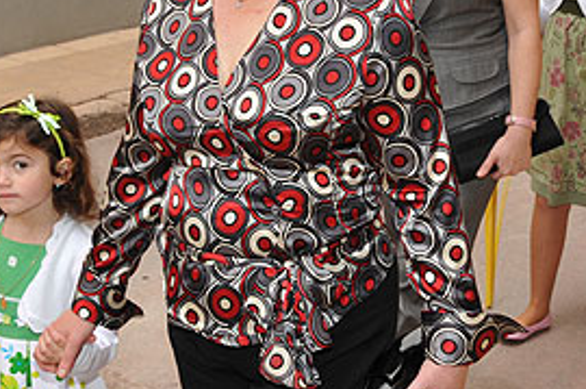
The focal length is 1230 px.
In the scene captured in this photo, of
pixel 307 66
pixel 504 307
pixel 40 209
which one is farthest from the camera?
pixel 504 307

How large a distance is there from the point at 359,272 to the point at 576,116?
2.45 meters

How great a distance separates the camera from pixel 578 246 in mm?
5873

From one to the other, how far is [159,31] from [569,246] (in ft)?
12.7

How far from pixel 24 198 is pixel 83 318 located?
761 millimetres

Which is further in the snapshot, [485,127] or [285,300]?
[485,127]

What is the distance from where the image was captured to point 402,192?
7.51 feet

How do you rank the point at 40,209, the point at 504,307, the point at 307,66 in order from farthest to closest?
the point at 504,307 → the point at 40,209 → the point at 307,66

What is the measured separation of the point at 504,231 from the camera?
612 centimetres

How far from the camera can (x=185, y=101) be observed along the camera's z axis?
225 centimetres

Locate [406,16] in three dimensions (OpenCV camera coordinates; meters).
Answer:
(0.21, -0.33, 2.24)

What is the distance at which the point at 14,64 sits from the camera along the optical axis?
9052mm

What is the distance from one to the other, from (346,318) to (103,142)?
5542 millimetres

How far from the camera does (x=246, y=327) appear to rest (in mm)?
2307

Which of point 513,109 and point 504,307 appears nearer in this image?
point 513,109

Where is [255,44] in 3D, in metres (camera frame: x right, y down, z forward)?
(-0.07, -0.27, 2.23)

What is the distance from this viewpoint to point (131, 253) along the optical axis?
8.15 ft

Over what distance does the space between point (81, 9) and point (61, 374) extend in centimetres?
779

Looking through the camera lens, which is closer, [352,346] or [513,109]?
[352,346]

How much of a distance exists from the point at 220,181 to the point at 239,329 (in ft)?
0.92

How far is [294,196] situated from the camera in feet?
7.28

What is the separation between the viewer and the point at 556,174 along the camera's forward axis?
4.53 m

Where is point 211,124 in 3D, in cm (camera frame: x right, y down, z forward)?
(-15, -13, 221)
